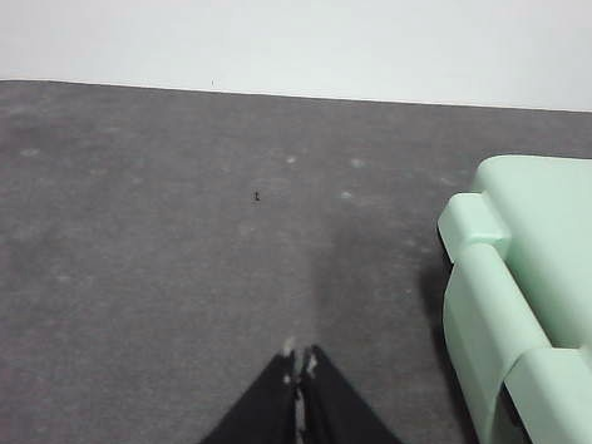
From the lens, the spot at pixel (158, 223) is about 42.4 centimeters away.
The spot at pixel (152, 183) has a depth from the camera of 48.2 centimeters.
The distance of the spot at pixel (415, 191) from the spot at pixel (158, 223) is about 22.3 centimeters.
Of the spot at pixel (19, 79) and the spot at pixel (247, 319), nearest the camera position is the spot at pixel (247, 319).
